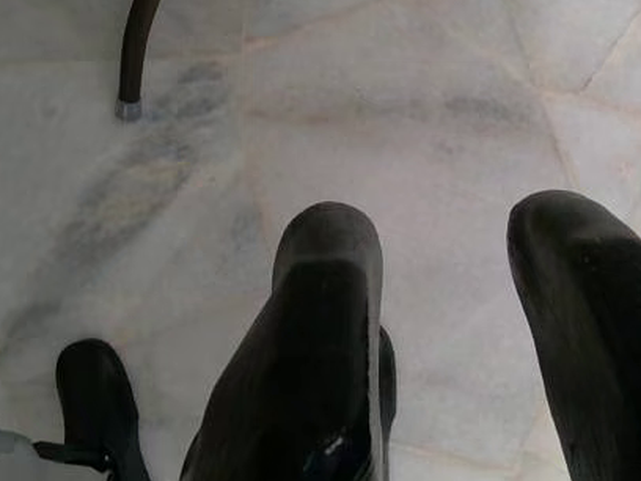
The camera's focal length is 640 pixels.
Of the spot at pixel (60, 461) and the spot at pixel (216, 407), the one nearer the lens is the spot at pixel (216, 407).
The segment joining the spot at pixel (424, 412) and the spot at pixel (118, 363) has a length of 0.31 m.
The depth of the spot at pixel (117, 161) is 0.67 m.
The actual distance between the spot at pixel (117, 161) and the spot at pixel (216, 407) is close to 0.65 m.
In this image, the depth of the spot at pixel (225, 77) is roughly 0.66 m.
From the viewpoint of this photo, the spot at pixel (424, 412) is 0.63 m away.
The distance between the camera and the spot at pixel (409, 268) comes out to 0.63 m.
Seen from the camera, the spot at pixel (118, 363) lies at a depth of 0.67 m.
